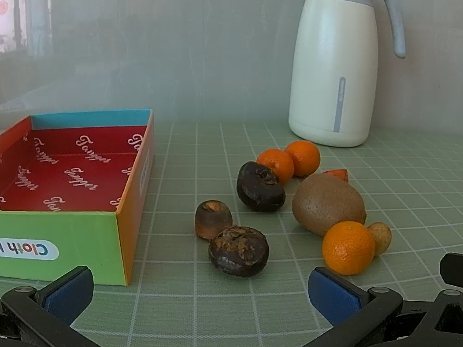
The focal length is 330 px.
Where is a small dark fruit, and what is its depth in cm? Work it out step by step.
Position in the image: (213, 216)
Endpoints: (195, 228), (227, 206)
Apparent size = √((227 − 195)² + (228 − 206)²) = 39 px
True size ≈ 3.0 cm
Depth = focal length × true size / apparent size = 330 × 3.0 / 39 = 25.4 cm
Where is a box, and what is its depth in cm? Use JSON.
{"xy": [51, 198], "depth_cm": 30.4}
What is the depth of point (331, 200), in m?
0.24
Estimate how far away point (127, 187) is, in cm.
20.8
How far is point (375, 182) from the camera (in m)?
0.35
